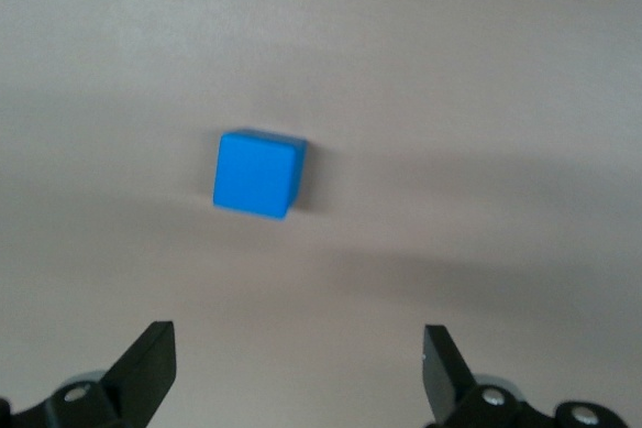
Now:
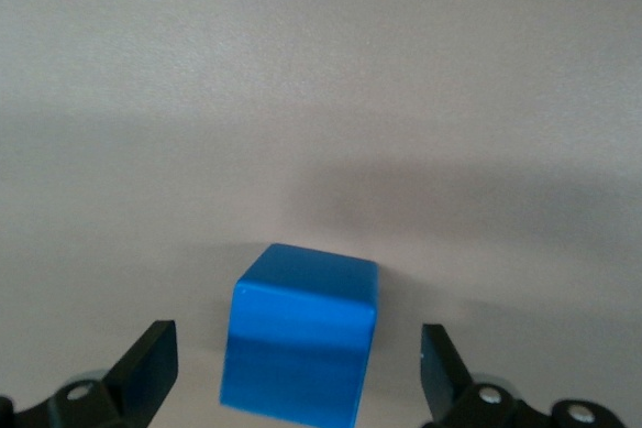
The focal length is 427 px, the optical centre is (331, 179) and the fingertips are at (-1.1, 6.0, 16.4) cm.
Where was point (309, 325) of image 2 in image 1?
[261, 159]
